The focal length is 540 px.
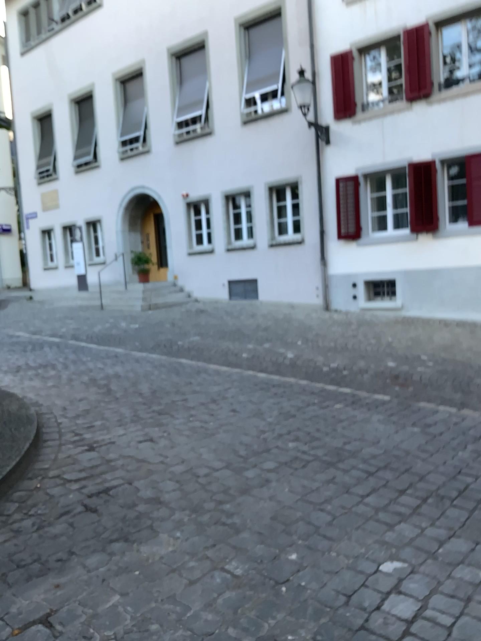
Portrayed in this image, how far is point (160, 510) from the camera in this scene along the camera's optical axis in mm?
2787

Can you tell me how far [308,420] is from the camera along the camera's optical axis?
14.9 ft

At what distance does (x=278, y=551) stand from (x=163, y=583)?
1.80ft

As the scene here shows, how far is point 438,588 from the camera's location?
7.15ft

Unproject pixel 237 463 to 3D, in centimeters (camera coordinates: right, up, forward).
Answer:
(-1, -97, 350)

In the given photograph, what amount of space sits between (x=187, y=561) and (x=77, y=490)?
962 millimetres

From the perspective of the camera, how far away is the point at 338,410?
4.89 m

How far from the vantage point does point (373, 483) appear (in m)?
3.20

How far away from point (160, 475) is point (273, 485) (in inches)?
26.8

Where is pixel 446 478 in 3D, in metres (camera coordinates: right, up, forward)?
(1.26, -1.01, 3.30)

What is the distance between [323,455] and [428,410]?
1.61 meters

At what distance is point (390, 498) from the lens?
3002 mm

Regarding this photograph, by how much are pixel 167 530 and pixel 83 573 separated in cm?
47

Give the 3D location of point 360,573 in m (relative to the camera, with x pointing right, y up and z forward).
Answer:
(0.51, -1.09, 2.27)

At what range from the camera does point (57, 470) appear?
10.7 feet

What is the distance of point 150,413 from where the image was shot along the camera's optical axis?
465 cm

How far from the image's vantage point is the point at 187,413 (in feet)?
15.4
